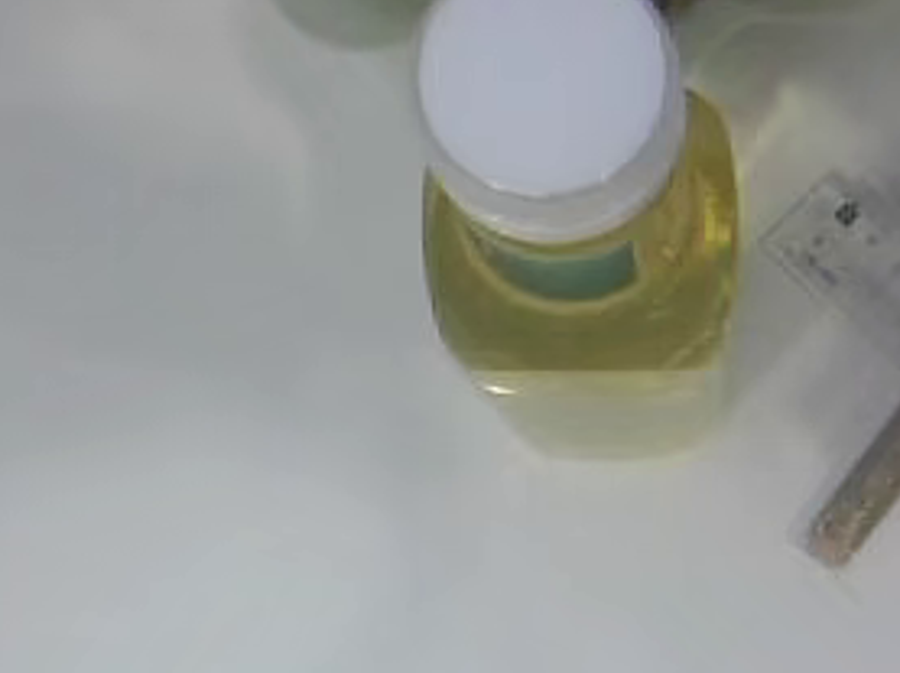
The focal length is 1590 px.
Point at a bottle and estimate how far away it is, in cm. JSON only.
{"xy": [583, 186], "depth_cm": 23.2}
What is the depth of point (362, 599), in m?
0.426
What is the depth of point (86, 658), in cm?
42.5
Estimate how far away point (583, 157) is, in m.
0.232
